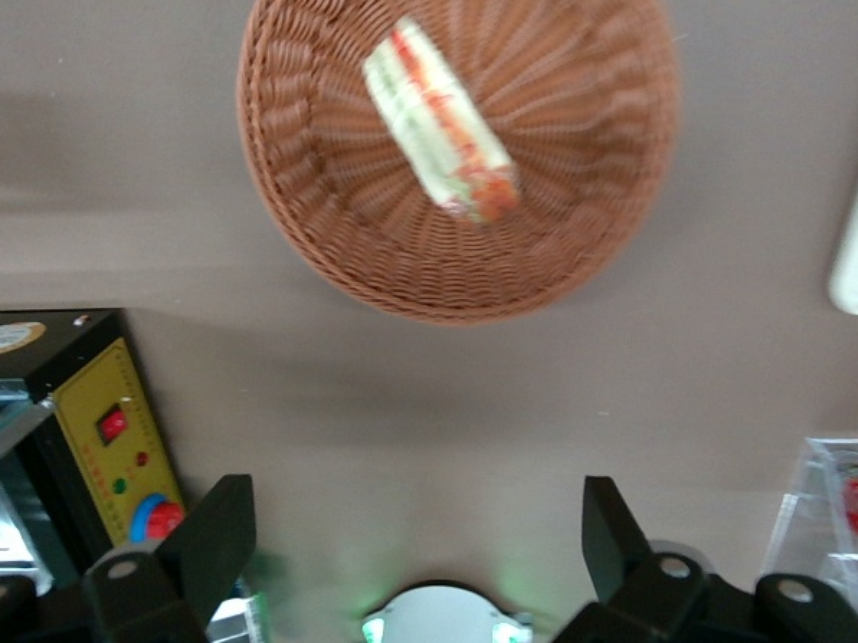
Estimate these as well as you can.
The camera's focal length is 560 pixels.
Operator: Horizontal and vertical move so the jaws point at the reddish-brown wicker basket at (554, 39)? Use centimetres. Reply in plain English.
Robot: Shift 7.6cm right and 19.7cm up.
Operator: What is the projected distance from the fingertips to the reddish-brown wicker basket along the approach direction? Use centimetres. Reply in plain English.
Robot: About 25.8cm, forward only.
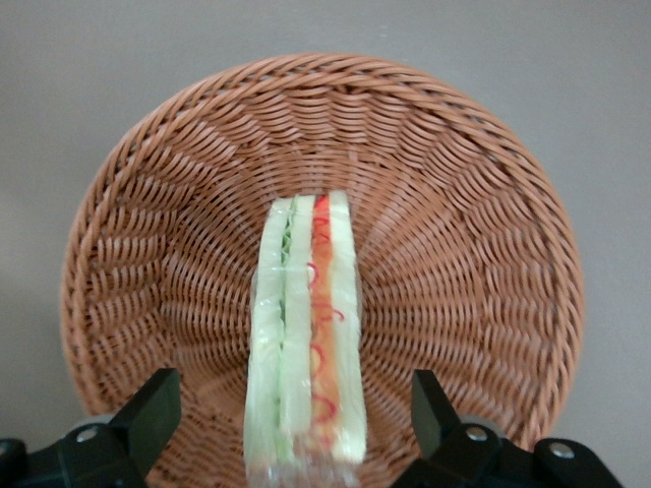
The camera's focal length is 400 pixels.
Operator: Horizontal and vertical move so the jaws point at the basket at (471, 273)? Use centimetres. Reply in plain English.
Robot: Shift 10.5cm right and 2.1cm up.
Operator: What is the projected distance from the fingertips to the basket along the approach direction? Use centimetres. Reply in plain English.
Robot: About 9.6cm, forward only.
